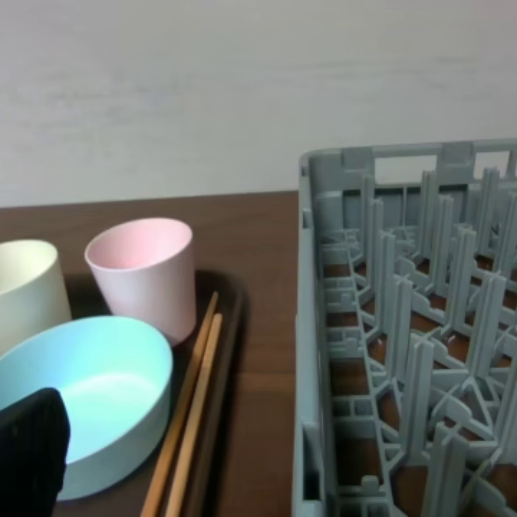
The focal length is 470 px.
Which direction, left or right in the image, do you nudge the pink cup at (141,252) to move it nearer the white cup at (16,313)?
left
A mislabeled point sits on the white cup at (16,313) although it was supposed to mark the pink cup at (141,252). Is the mistake an offset to the right or left?
left
If the camera rolled a half turn around its lens axis, which side of the image would the light-blue bowl at (99,358) be on, left or right?
right
